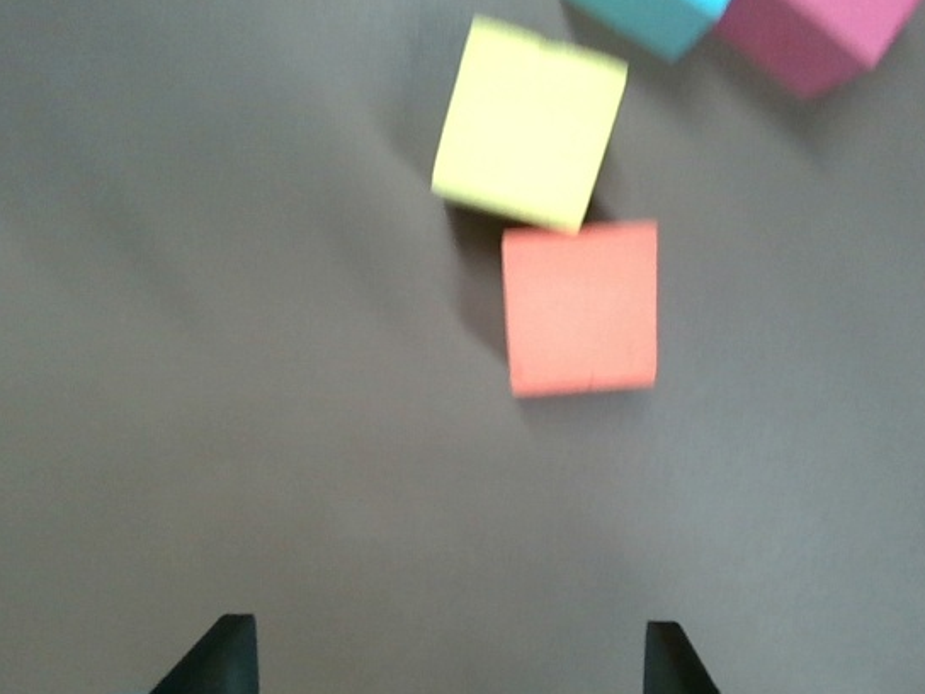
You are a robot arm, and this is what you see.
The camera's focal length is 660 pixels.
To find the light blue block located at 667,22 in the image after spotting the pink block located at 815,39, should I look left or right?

left

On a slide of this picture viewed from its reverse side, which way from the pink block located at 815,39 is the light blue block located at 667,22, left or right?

right

